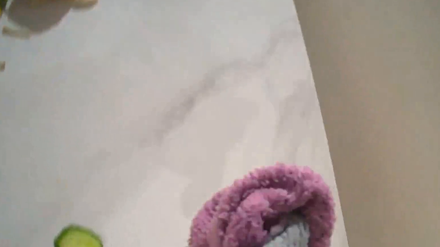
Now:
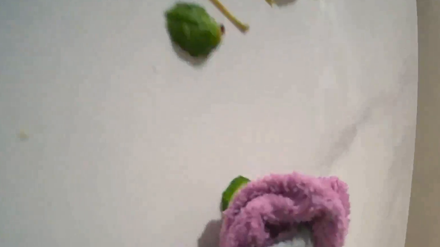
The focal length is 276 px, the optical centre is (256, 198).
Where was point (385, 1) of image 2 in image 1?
out of view
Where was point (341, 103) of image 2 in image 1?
[159, 84]
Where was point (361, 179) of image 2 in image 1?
[224, 144]
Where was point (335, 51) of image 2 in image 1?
[133, 42]
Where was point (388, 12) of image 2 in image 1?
out of view
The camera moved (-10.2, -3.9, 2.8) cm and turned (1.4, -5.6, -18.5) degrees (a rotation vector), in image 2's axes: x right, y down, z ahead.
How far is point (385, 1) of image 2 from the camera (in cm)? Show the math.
Match in image 1: out of view, so can't triangulate
Depth ≈ 35.6 cm
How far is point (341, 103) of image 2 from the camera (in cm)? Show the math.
Match in image 1: (159, 84)
Lens distortion: small
With the camera's turn undone = (159, 84) rotated by (-1.4, 5.6, 18.5) degrees = (227, 74)
Shift in x = 227 - 341 = -114 px
Pixels from centre = 227 - 256 = -29 px
Depth = (focal length * move right - pixels from centre * move ahead) / shift = (276 * (-10.2) - (-29) * 2.8) / (-114) = (-2815.2 - (-81.2)) / (-114) = -2734 / (-114) = 24.0 cm
